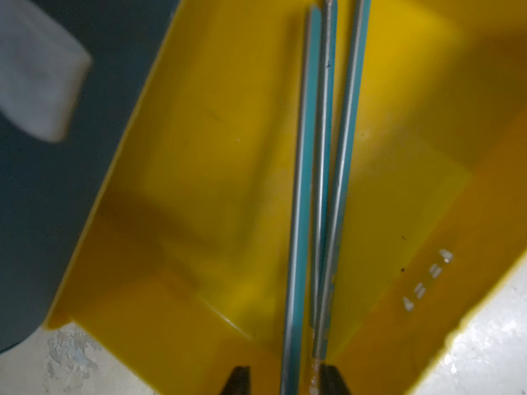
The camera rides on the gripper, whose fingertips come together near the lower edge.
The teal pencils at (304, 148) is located 8 centimeters from the end effector's fingertips.
